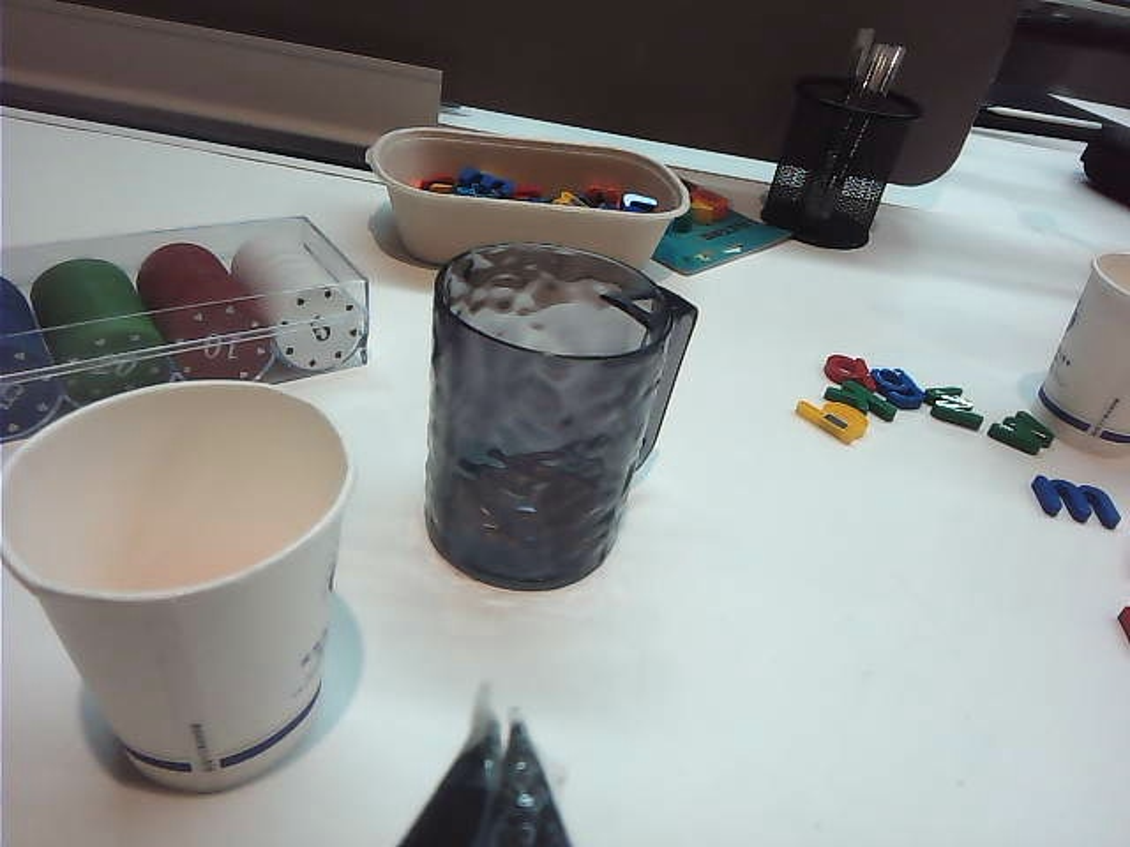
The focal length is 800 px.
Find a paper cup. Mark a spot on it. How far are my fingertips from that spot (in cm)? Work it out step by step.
Where the fingertips would meet: at (500, 733), depth ≈ 9.6 cm
Paper cup: at (179, 572), depth ≈ 22.7 cm
Forward = object depth - fingertip depth = 22.7 - 9.6 = 13.1 cm
Right of the fingertips ≈ -10.3 cm
Down from the fingertips ≈ 0.6 cm
Distance = sqrt(forward^2 + right^2 + down^2) = sqrt(13.1^2 + (-10.3)^2 + 0.6^2) = 16.7 cm
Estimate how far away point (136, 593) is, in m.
0.15
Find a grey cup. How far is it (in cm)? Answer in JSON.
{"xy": [544, 415], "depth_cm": 23.3}
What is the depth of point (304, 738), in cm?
22.4
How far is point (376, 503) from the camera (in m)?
0.30
